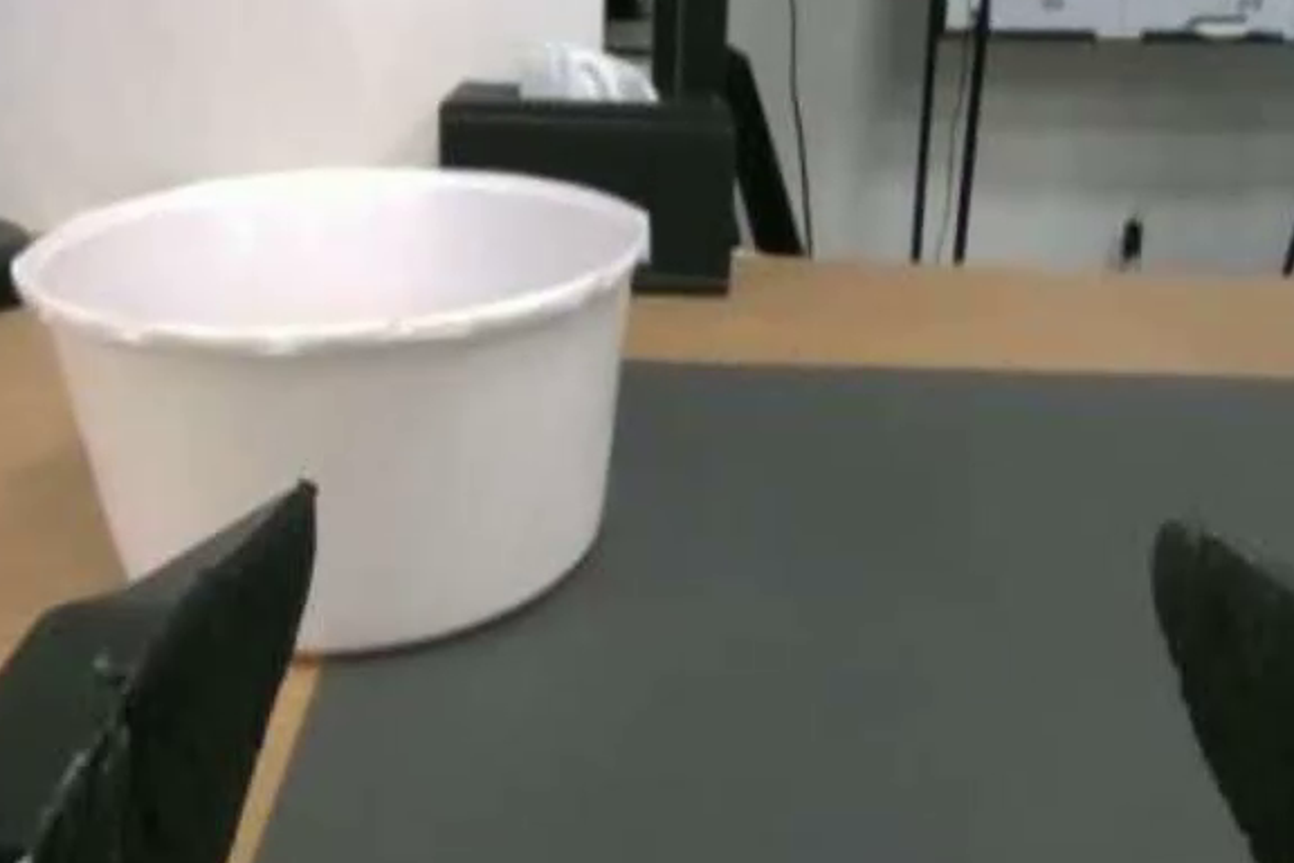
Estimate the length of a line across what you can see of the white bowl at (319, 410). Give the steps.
Actual span ≈ 17.8 cm
Edges: (75, 410), (612, 410)
Span in pixels = 612 − 75 = 537 px
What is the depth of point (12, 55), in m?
0.827
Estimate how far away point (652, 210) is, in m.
0.747
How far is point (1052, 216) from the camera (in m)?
3.108
